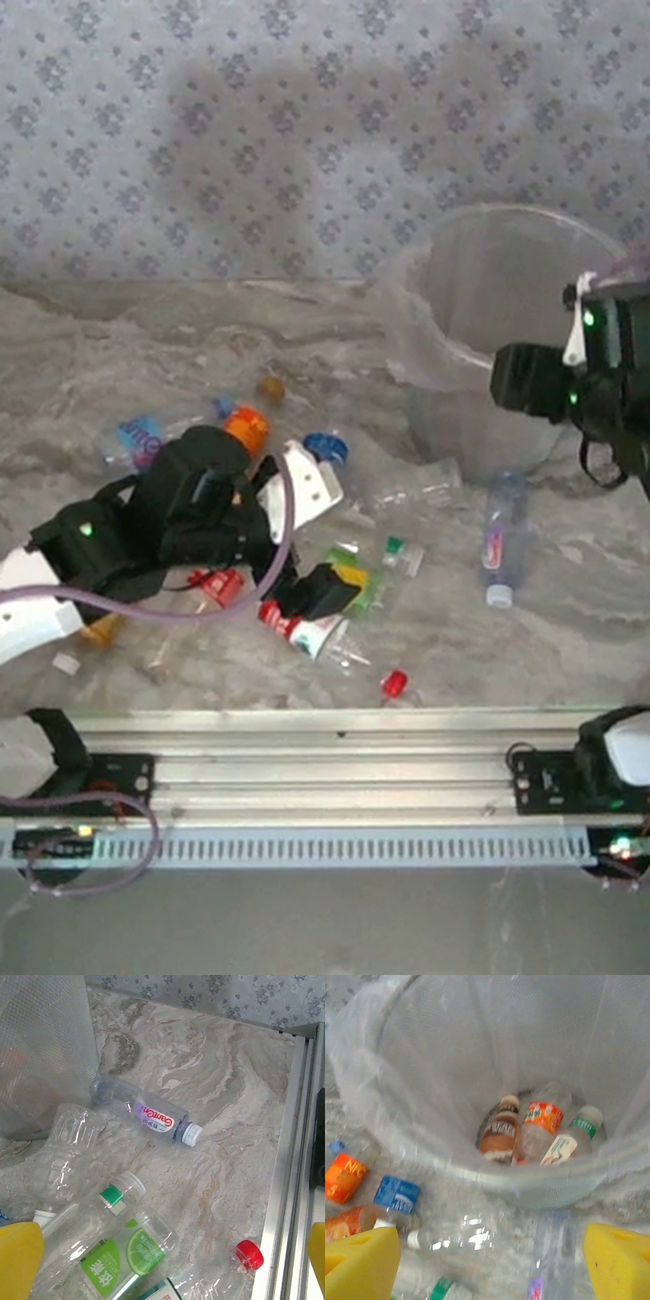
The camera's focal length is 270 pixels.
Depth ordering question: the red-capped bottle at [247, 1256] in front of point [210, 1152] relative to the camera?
Yes.
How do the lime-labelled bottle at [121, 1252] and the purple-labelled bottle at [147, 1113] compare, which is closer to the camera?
lime-labelled bottle
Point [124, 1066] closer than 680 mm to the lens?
Yes.
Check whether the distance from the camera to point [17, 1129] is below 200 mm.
No.
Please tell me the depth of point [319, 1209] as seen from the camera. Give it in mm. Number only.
358
